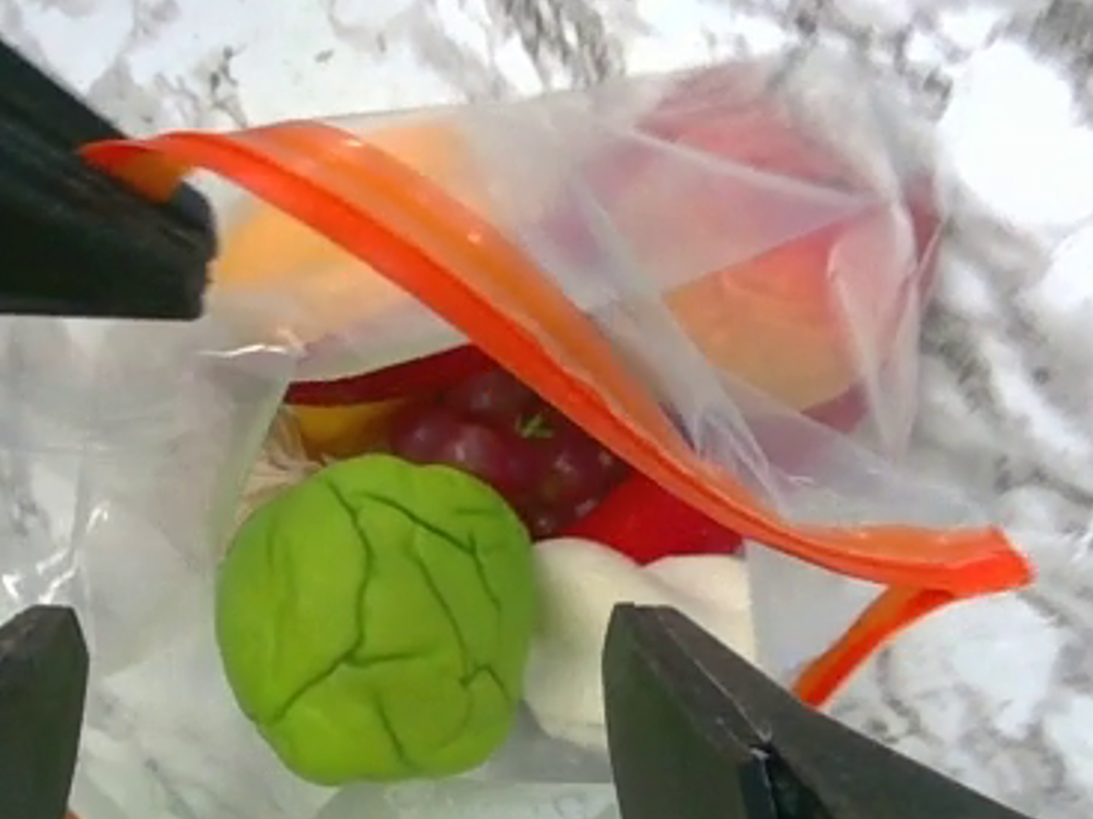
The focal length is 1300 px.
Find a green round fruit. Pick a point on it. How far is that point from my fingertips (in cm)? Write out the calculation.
Where the fingertips would meet: pixel (346, 630), depth: about 14.9 cm
Green round fruit: pixel (382, 558), depth: about 24.5 cm
Forward = object depth - fingertip depth = 24.5 - 14.9 = 9.6 cm
Right of the fingertips: about 0.2 cm
Down from the fingertips: about -0.2 cm
Total distance = sqrt(forward^2 + right^2 + down^2) = sqrt(9.6^2 + 0.2^2 + (-0.2)^2) = 9.6 cm
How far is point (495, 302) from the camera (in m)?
0.15
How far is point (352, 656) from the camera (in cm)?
24.0
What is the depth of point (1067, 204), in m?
0.33
